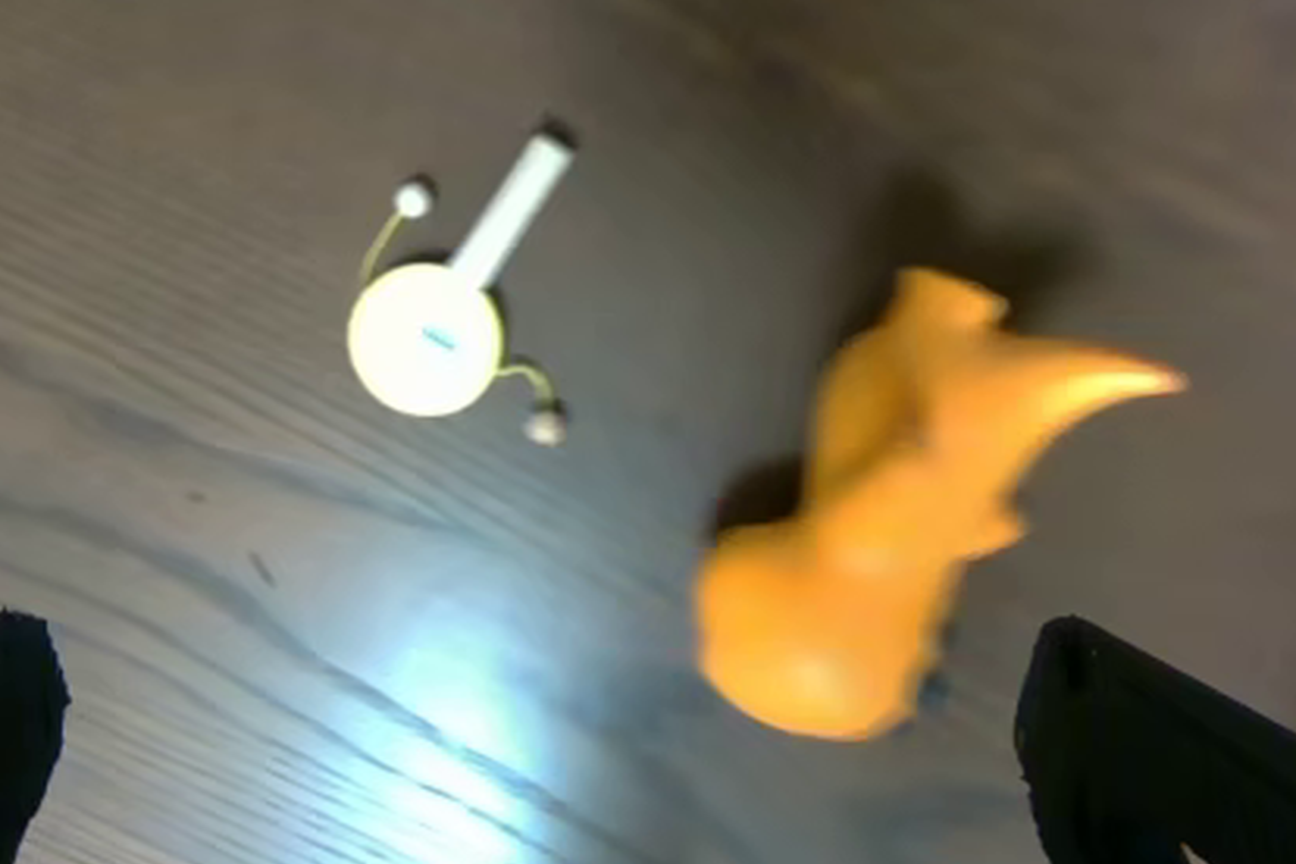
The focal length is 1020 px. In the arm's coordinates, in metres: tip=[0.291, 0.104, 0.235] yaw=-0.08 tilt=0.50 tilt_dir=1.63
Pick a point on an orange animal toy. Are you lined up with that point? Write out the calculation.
Orange animal toy: pixel (950, 399)
Spot straight below the gripper: (573, 437)
Offset right in the image ≈ 0.102 m
Offset up in the image ≈ 0.017 m
Image right, in the arm's axes = (cos(yaw), sin(yaw)) = (cos(-0.08), sin(-0.08)) = (0.997, -0.080)
Image up, in the arm's axes = (-sin(yaw), cos(yaw)) = (0.080, 0.997)
Move = offset right × image right + offset up × image up = 0.102 × (0.997, -0.080) + 0.017 × (0.080, 0.997) = (0.103, 0.009) m
Target = tip + move = (0.291, 0.104) + (0.103, 0.009) = (0.394, 0.113) m
Length of the move = √(0.103² + 0.009²) = 0.103 m
Lined up (within 0.02 m)? 0.103 ≥ 0.02, so no
